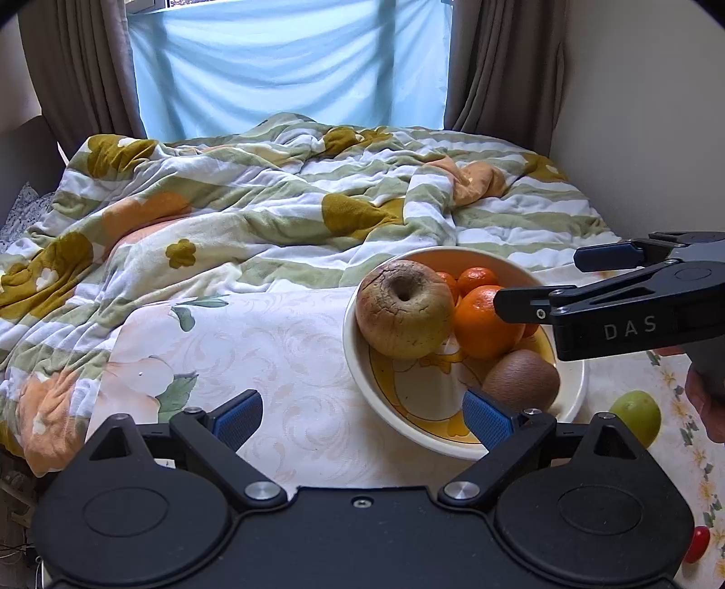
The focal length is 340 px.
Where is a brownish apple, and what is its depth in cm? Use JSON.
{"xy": [403, 305], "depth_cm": 22.1}
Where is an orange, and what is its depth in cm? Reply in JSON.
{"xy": [474, 277], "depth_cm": 27.8}
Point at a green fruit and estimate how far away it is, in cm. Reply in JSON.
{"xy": [635, 407], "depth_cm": 18.8}
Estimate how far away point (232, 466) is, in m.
0.069
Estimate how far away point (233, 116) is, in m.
1.160
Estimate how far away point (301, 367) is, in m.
0.262
